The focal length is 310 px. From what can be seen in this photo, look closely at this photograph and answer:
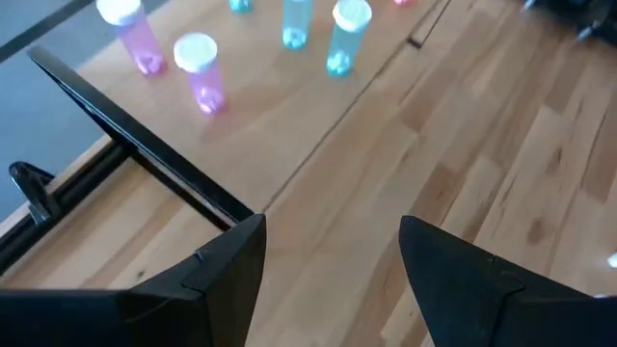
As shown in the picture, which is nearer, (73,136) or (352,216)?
(352,216)

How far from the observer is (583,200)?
423mm

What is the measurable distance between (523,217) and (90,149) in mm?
556

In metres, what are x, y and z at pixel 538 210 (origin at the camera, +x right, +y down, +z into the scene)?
(0.303, 0.046, 0.410)

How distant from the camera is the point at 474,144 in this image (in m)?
0.44

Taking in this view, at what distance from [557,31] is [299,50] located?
52.4 cm

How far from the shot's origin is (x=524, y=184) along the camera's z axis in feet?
1.39

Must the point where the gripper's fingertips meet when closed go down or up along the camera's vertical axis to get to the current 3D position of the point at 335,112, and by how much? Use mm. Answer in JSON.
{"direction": "up", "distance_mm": 72}

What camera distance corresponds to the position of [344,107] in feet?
0.86

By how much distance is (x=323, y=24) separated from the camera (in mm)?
292

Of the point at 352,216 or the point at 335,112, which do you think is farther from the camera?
the point at 352,216

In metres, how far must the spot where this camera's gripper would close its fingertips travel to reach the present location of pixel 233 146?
0.15

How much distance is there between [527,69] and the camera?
496 millimetres

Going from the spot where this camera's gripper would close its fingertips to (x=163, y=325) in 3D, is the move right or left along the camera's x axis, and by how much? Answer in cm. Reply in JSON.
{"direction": "left", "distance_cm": 3.1}

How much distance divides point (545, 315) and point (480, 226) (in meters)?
0.39

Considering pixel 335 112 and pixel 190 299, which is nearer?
pixel 190 299

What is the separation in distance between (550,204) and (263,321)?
400 mm

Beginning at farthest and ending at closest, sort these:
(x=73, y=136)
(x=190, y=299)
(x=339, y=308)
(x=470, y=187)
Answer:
(x=73, y=136)
(x=470, y=187)
(x=339, y=308)
(x=190, y=299)

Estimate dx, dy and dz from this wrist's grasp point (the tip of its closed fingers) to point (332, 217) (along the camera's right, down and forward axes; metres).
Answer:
(0.016, 0.031, 0.271)

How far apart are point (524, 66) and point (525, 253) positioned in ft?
1.00

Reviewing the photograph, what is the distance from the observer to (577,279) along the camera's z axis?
0.38 m

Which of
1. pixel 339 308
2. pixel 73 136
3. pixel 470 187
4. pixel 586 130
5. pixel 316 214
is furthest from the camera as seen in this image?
pixel 73 136

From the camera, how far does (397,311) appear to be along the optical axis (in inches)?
13.79

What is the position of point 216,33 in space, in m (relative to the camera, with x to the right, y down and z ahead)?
(-0.084, -0.128, 0.278)

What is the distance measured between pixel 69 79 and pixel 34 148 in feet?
4.47

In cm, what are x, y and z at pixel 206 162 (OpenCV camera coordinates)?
(-7.8, -1.0, 23.5)

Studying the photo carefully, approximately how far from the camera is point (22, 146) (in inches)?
47.67
